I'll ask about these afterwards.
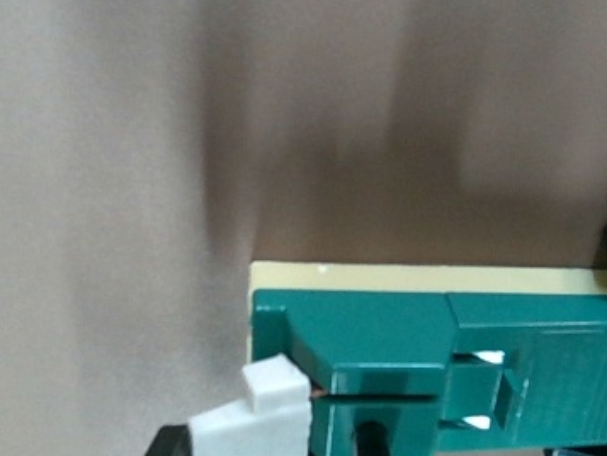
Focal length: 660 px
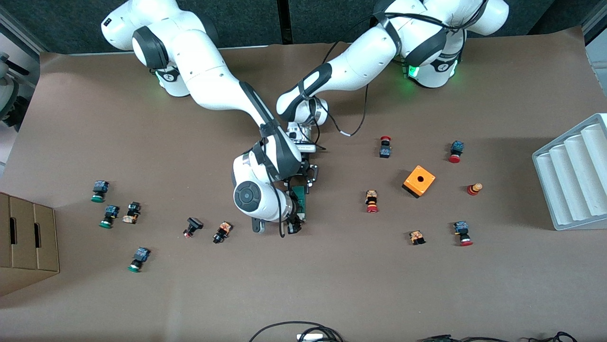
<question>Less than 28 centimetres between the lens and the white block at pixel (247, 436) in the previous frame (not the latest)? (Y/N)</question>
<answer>Y</answer>
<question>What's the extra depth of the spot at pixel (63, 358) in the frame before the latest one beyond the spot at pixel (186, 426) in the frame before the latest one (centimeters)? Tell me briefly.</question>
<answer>Something like 4.6 centimetres.</answer>
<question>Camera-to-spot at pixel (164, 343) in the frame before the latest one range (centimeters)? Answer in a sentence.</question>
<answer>That's 19.8 centimetres.</answer>
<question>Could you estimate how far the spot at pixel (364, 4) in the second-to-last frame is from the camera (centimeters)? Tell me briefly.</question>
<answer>Roughly 16.0 centimetres.</answer>
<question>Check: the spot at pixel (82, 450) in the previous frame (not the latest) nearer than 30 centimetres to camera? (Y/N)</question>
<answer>Y</answer>
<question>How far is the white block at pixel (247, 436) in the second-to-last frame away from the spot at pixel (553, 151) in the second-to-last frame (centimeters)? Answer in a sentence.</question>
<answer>I get 11.0 centimetres.</answer>
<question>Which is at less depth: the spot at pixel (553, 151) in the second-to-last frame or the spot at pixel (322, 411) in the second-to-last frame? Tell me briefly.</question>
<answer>The spot at pixel (322, 411) in the second-to-last frame.</answer>
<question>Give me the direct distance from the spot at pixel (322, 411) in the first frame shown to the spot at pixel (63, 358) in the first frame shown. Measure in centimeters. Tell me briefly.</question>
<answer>8.8 centimetres or so.</answer>
